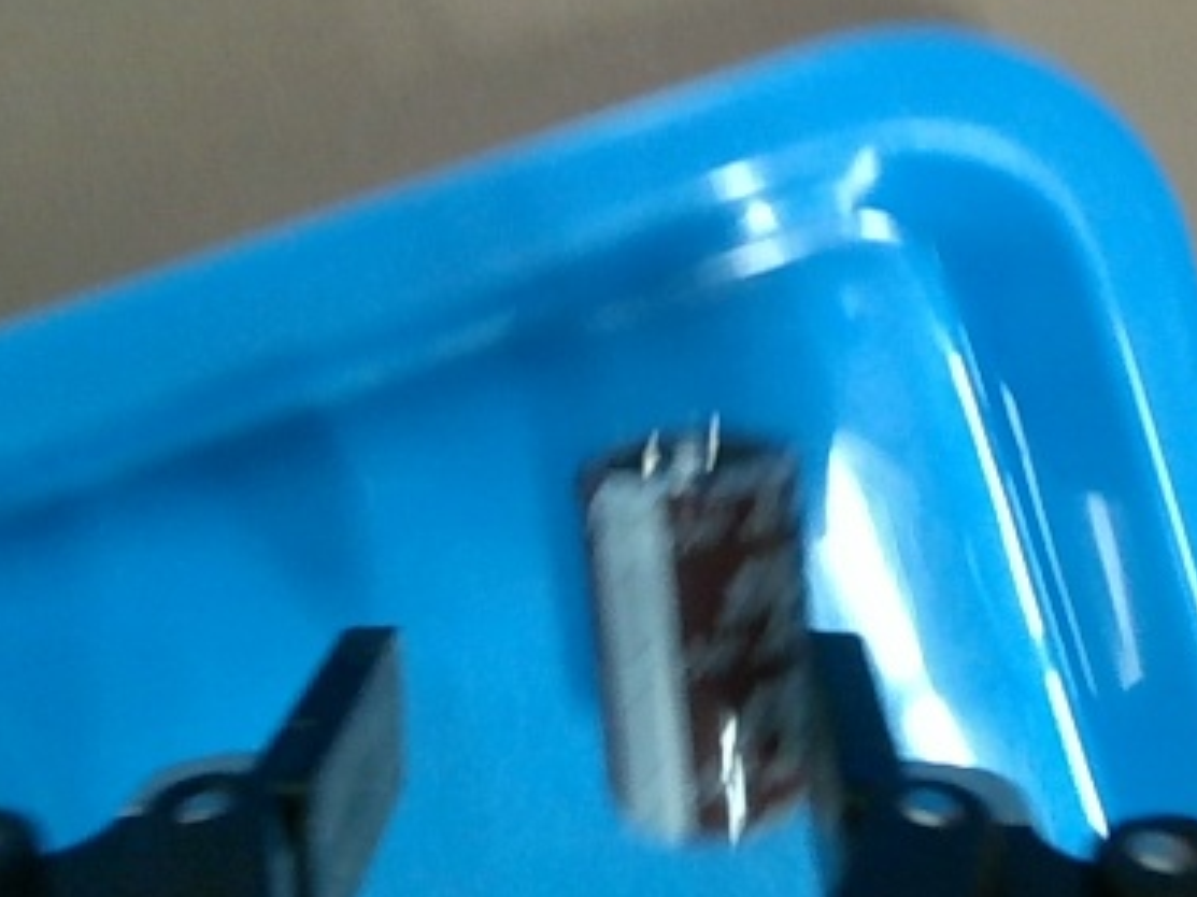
Looking at this photo, what's the depth of the dark electrolytic capacitor at pixel 704,640? Answer in centimeters. ~14.5 centimetres.
Looking at this photo, what's the depth of the tray at pixel 1053,156? Answer in centimeters. ~14.6 centimetres.
Give me the direct distance from the dark electrolytic capacitor at pixel 704,640 to the tray at pixel 1053,156. Answer in centimeters. ~6.9 centimetres.
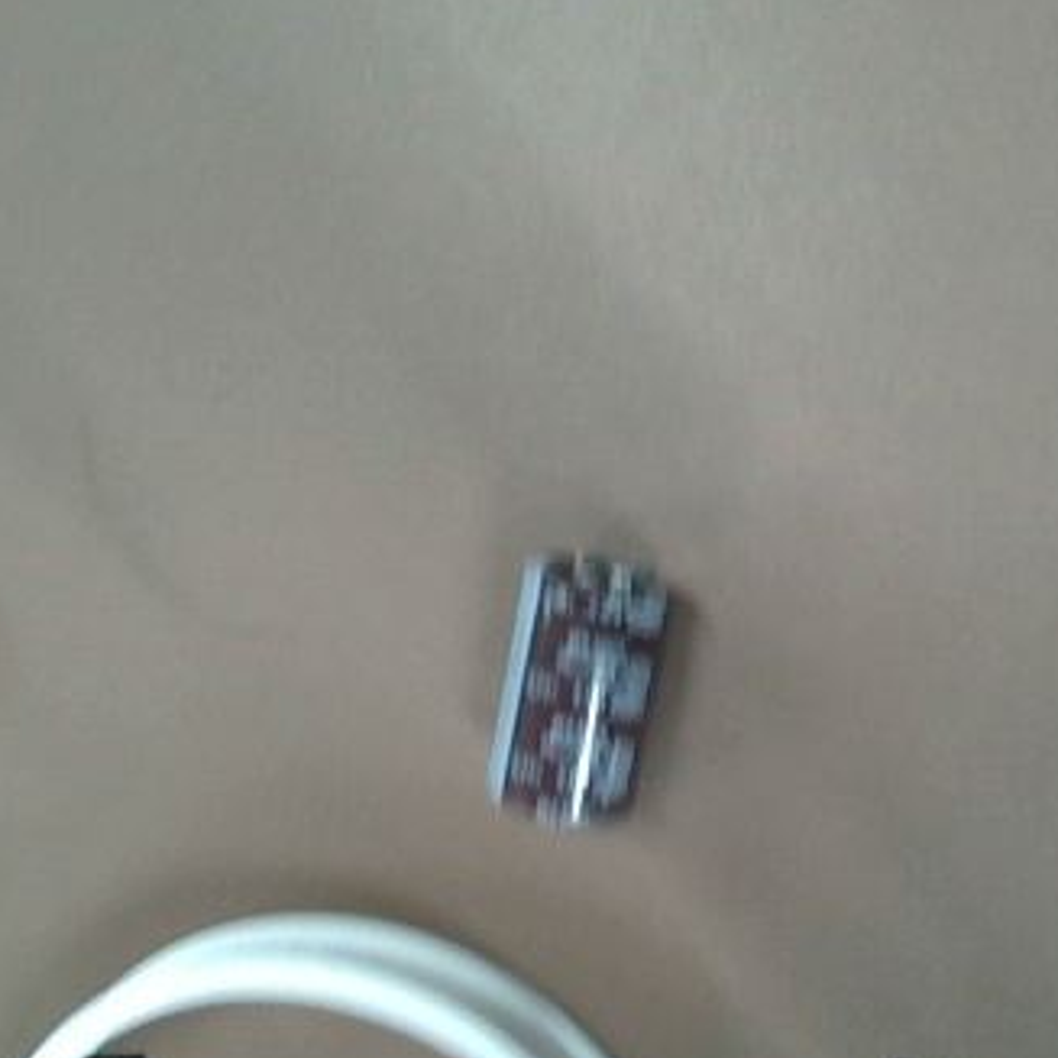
Looking at this photo, what's the depth of the white curved plastic bracket at pixel 428,1017? Answer in centimeters. ~25.4 centimetres.
Looking at this photo, what's the depth of the small dark purple-banded electrolytic capacitor at pixel 590,687? Answer in centimeters. ~23.4 centimetres.
Give me the direct distance from the small dark purple-banded electrolytic capacitor at pixel 590,687 to the white curved plastic bracket at pixel 428,1017. Answer in centimeters. ~7.8 centimetres.
